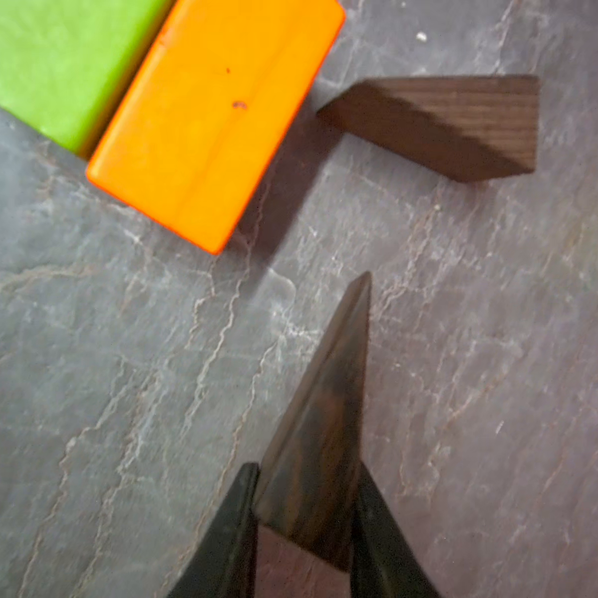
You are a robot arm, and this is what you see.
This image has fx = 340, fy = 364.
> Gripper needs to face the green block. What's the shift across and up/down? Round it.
5 cm to the left, then 10 cm up
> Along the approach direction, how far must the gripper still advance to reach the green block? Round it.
1 cm
